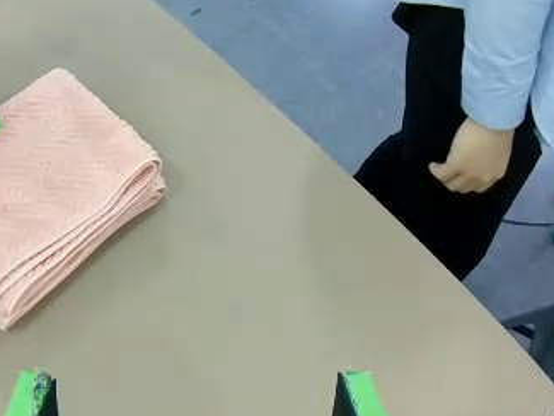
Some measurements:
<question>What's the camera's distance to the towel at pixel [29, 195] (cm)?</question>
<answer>59.0cm</answer>
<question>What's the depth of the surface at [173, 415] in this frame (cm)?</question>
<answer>57.4cm</answer>
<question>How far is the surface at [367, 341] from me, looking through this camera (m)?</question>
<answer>0.650m</answer>
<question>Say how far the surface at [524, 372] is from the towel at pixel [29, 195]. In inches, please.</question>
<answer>23.1in</answer>
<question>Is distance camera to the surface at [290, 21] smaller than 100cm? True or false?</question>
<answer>false</answer>
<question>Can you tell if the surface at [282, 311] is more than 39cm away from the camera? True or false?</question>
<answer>true</answer>
